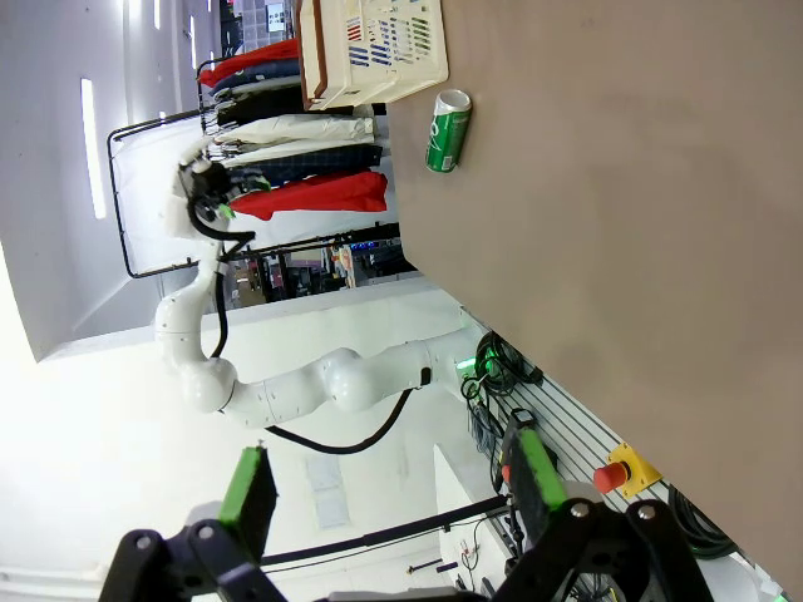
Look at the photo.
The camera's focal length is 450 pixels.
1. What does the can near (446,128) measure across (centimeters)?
5.5 centimeters
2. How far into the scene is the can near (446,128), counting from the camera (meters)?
0.628 meters
